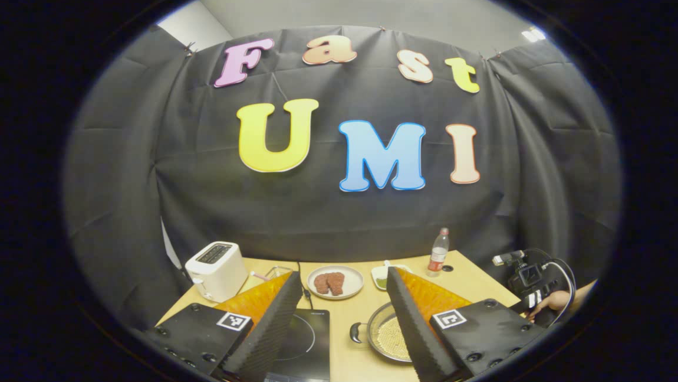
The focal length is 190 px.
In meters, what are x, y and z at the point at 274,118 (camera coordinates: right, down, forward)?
(-0.277, -0.351, 0.718)

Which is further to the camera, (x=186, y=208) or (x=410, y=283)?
(x=186, y=208)

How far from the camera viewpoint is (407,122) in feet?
2.402

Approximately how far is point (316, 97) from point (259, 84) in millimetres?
291

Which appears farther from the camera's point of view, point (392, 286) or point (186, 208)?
point (186, 208)

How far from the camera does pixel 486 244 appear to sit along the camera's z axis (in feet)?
2.806

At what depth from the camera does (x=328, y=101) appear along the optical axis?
70.8cm

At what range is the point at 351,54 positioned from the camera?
66.3cm

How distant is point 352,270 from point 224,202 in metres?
0.676

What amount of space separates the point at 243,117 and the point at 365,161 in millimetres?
583

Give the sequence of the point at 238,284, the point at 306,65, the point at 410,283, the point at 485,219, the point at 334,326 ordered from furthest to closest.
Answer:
the point at 485,219, the point at 306,65, the point at 238,284, the point at 334,326, the point at 410,283

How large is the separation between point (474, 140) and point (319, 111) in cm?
77.3

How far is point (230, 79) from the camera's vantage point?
26.49 inches

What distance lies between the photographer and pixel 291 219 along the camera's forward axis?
80.1cm

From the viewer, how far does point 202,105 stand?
67.1 cm

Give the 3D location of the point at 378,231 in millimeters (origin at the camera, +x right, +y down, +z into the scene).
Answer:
(180, 209, 820)

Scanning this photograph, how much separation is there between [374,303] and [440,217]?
0.547m

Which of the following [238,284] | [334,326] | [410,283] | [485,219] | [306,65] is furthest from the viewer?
[485,219]

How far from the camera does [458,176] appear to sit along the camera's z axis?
773 millimetres

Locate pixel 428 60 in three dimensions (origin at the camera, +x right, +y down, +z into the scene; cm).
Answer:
(45.5, -75.3, 65.4)

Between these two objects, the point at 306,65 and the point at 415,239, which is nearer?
the point at 306,65

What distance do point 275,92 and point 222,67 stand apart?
423 millimetres

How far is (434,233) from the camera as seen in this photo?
0.828 m
